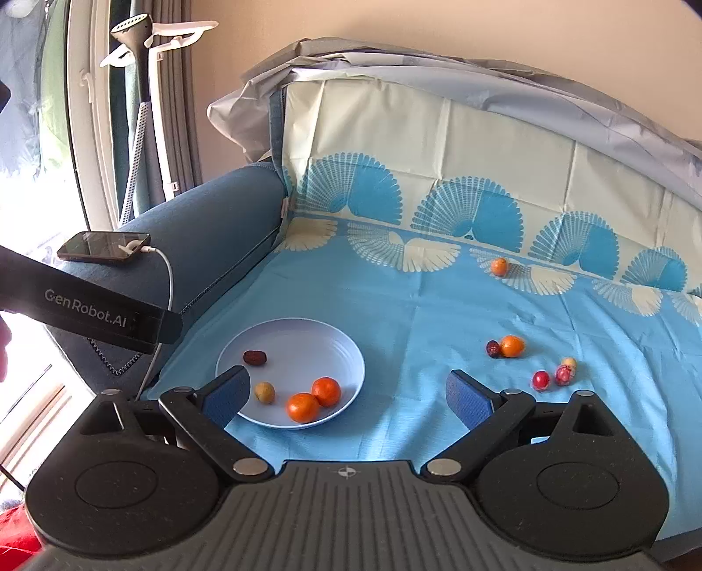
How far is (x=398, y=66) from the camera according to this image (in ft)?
2.04

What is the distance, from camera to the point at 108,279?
0.36 m

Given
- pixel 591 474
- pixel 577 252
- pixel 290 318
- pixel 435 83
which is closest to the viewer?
pixel 591 474

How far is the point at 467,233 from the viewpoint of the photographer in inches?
29.21

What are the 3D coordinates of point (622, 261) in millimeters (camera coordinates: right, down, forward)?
(721, -87, 640)

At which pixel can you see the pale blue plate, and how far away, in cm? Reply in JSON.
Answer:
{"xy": [307, 327], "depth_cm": 49.9}

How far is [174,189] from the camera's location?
853 mm

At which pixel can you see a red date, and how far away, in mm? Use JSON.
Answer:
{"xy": [255, 357], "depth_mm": 438}

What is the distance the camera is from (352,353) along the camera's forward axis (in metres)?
0.46

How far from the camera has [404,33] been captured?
683 millimetres

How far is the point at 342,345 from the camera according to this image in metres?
0.47

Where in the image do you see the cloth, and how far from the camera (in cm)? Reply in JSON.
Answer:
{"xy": [417, 308], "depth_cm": 57.9}

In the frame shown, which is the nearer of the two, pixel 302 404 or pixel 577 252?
pixel 302 404

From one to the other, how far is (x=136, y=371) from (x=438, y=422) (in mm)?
399

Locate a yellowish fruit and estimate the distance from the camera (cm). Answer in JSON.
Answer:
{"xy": [264, 392], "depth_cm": 38.9}

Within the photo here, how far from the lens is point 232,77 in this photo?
2.882ft

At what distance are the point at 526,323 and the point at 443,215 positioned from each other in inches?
13.05

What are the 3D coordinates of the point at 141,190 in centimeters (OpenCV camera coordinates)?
(-63.6, -31.8, 82.4)

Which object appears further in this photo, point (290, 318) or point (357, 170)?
point (357, 170)

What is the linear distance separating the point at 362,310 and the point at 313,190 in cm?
36.7

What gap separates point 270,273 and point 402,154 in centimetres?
40.3
